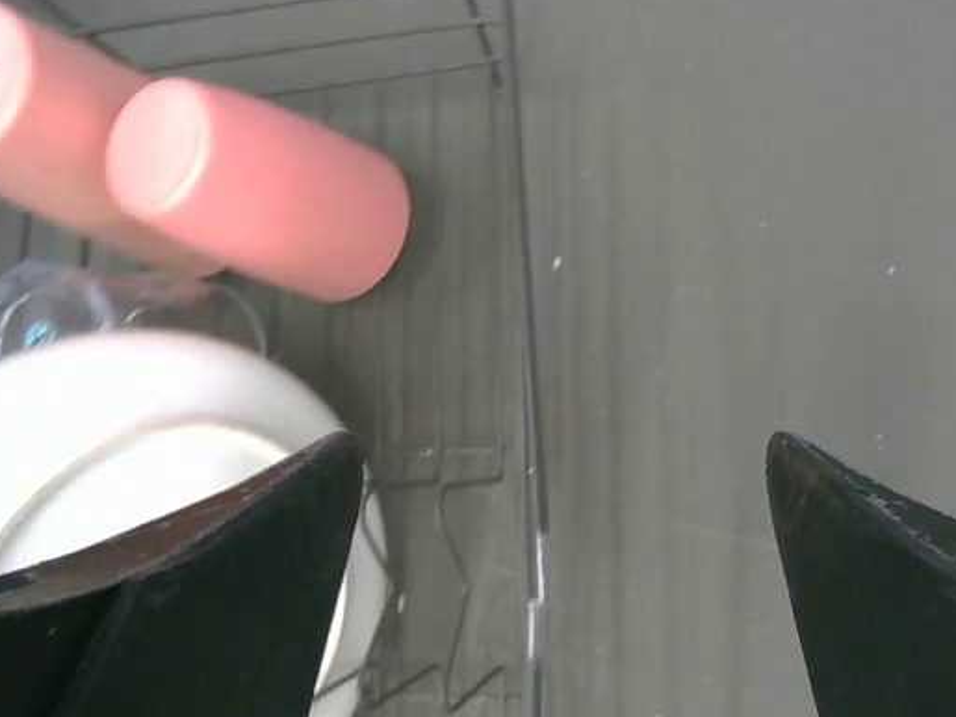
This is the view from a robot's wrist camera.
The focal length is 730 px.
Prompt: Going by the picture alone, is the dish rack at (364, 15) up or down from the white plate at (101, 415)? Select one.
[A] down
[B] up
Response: B

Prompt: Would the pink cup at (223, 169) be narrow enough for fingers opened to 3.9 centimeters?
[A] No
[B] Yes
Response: A

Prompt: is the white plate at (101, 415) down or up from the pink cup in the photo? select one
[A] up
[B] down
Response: B

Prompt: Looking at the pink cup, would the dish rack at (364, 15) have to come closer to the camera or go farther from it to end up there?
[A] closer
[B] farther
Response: A

